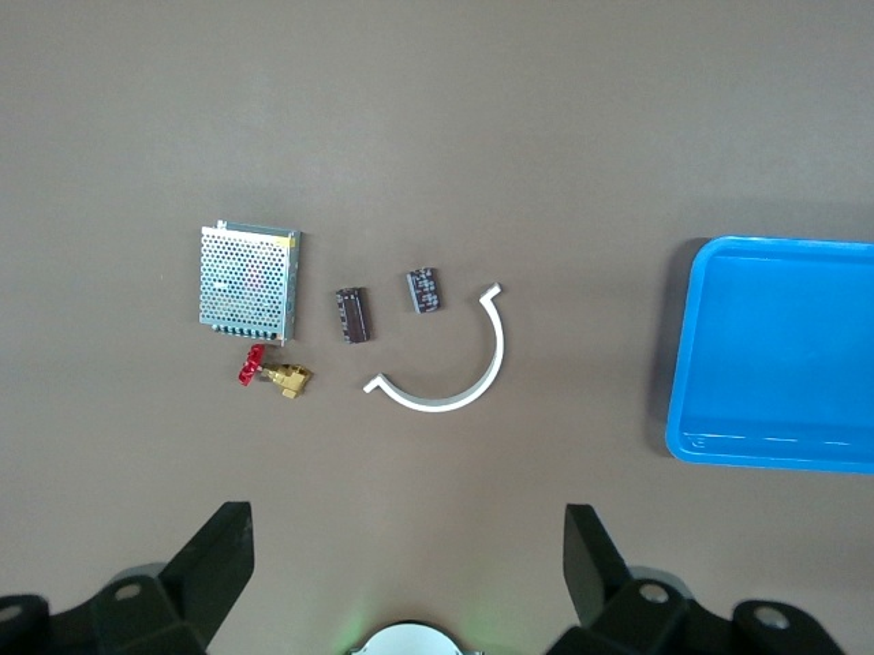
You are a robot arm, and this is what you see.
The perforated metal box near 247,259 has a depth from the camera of 58.2 cm.
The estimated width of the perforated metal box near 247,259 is 10.5 cm.
